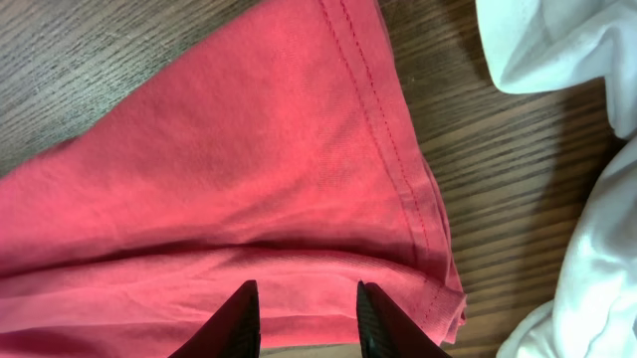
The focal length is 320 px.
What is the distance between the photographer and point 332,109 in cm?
13.0

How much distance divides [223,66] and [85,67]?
6.9cm

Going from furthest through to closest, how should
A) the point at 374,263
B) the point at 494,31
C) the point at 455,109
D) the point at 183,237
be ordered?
the point at 183,237 > the point at 374,263 > the point at 455,109 > the point at 494,31

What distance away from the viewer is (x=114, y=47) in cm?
13.8

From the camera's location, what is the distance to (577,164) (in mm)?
131

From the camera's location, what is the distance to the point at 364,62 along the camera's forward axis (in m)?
0.119

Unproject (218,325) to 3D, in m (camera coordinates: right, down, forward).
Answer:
(-0.020, 0.030, 0.065)

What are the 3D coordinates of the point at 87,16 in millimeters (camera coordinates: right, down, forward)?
(-96, -68, 134)

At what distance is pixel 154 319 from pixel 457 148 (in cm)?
20.3

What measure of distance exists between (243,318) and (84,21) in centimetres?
14.3

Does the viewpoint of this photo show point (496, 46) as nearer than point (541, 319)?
Yes

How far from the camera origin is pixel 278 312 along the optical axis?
7.04 inches

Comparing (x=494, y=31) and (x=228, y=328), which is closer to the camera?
(x=228, y=328)

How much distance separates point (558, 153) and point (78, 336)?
0.310 meters

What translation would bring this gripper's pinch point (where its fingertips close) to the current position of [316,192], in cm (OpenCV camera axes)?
(0.0, -2.8, 5.3)

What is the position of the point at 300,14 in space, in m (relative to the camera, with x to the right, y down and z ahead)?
(-0.006, -0.060, 0.117)

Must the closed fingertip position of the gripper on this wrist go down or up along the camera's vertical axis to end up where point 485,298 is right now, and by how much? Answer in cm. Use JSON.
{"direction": "down", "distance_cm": 2.8}

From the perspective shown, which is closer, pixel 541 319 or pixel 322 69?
pixel 322 69

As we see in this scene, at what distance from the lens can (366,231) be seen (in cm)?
15.1

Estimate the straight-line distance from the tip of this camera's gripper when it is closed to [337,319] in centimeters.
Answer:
9.6

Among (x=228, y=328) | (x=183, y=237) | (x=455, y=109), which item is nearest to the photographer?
(x=228, y=328)

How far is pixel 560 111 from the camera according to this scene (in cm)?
12.3

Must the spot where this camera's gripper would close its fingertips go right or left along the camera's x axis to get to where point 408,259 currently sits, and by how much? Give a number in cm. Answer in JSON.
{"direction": "right", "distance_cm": 4.4}

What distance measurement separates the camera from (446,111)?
0.130 metres

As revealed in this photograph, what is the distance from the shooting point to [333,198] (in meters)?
0.147

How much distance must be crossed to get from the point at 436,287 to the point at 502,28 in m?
0.105
